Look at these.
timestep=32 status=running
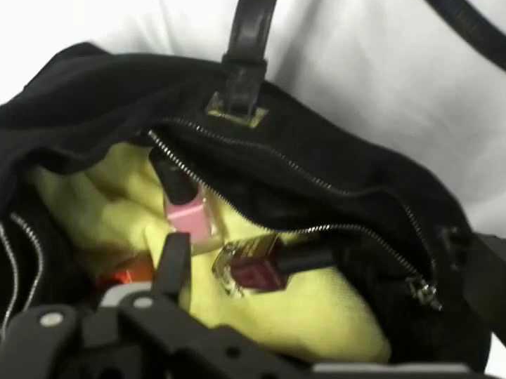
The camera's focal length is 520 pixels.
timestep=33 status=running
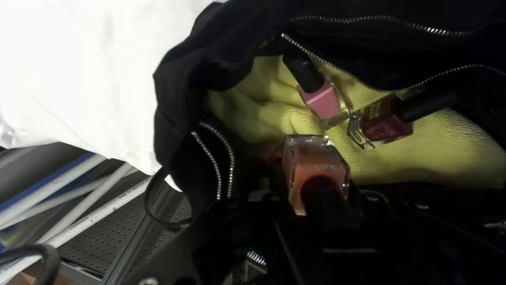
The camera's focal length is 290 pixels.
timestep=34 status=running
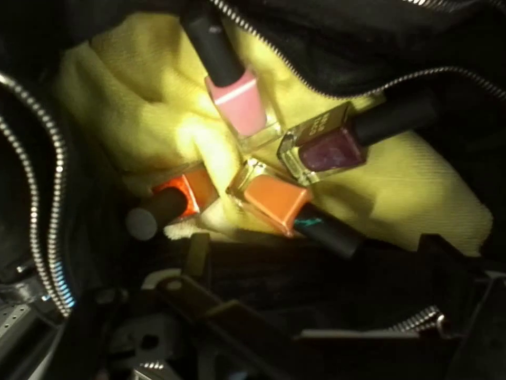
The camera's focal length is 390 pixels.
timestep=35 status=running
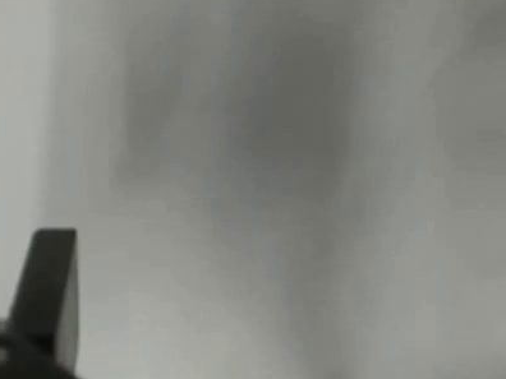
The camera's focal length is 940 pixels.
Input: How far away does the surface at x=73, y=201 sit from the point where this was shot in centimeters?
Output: approximately 21 centimetres
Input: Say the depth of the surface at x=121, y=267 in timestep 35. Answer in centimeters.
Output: approximately 22 centimetres
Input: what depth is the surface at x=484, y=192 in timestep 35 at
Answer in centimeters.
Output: approximately 21 centimetres
